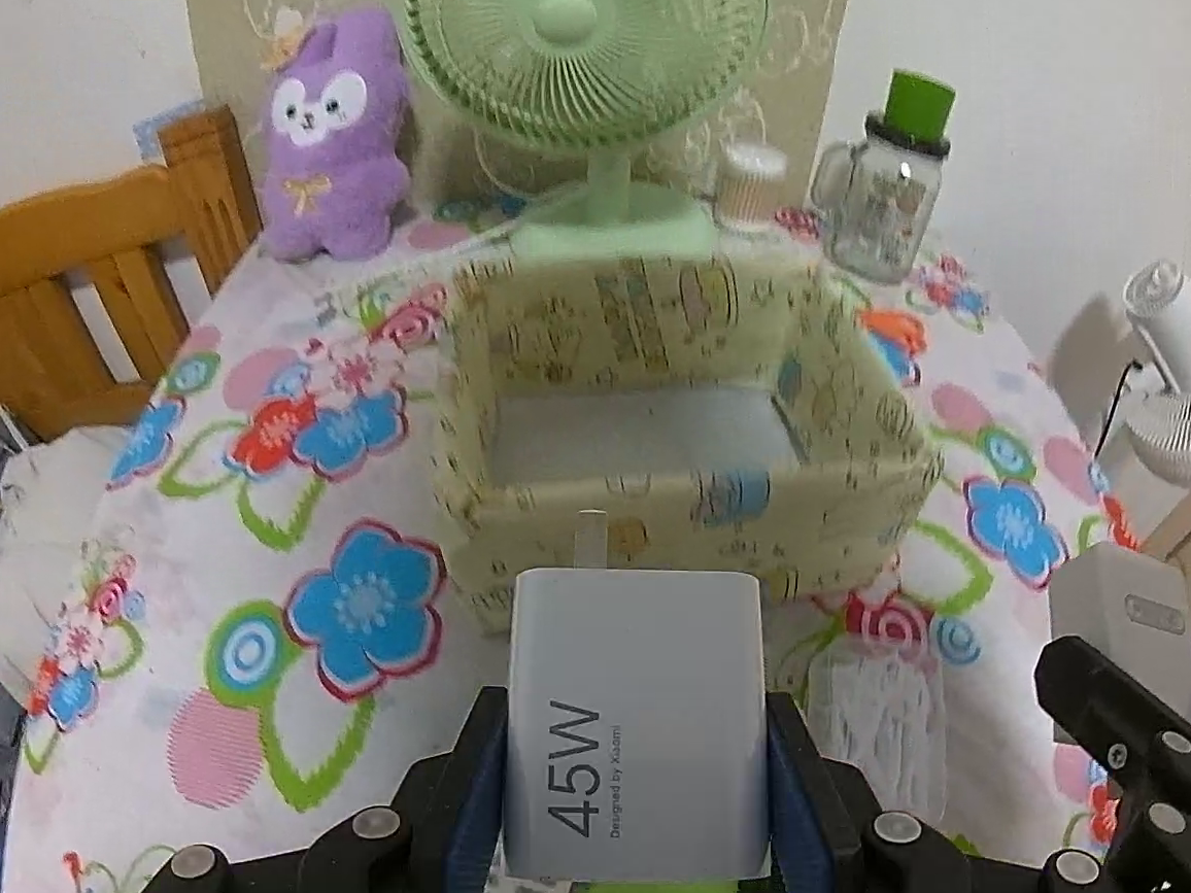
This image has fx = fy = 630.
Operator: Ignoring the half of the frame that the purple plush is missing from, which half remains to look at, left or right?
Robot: left
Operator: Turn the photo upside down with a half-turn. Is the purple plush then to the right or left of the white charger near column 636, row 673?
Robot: right
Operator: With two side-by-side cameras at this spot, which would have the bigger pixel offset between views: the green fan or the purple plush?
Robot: the green fan
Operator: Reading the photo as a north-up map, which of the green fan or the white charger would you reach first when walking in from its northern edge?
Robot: the green fan
